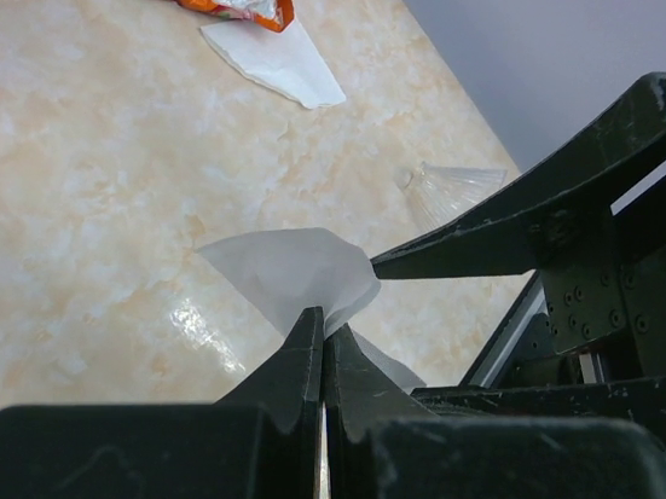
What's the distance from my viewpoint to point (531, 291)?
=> Approx. 23.1 in
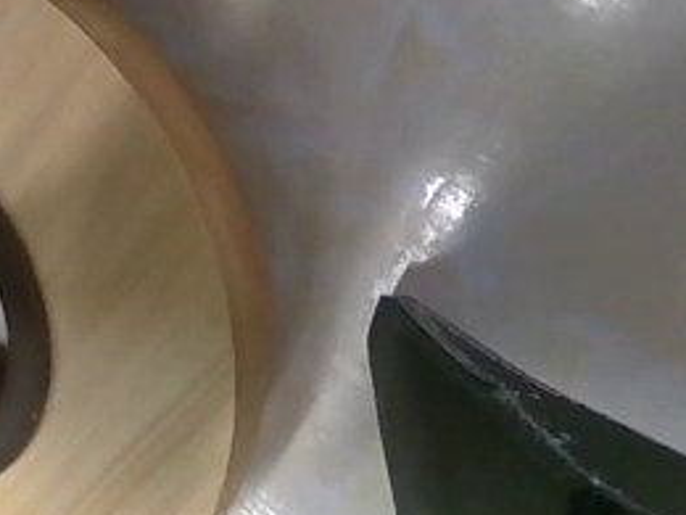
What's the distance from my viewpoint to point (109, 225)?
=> Approx. 5.4 in
